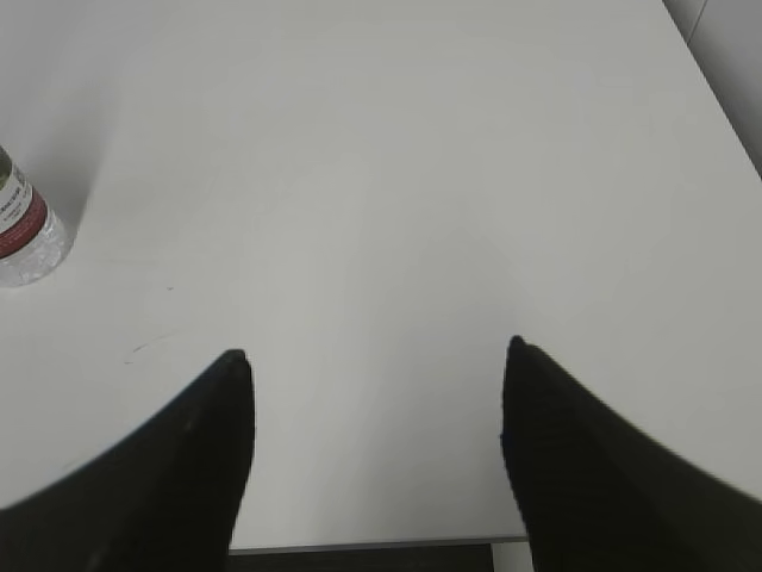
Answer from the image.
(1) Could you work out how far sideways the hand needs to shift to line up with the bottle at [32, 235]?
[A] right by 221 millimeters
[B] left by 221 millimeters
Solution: B
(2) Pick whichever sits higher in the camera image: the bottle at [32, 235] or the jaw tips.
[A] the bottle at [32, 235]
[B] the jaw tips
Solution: A
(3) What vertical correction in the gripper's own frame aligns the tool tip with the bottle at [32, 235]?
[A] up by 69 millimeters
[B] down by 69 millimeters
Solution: B
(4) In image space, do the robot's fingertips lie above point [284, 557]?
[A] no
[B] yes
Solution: B
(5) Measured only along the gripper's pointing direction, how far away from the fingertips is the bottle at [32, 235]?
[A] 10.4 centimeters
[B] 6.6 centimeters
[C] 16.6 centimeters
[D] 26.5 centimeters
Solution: D
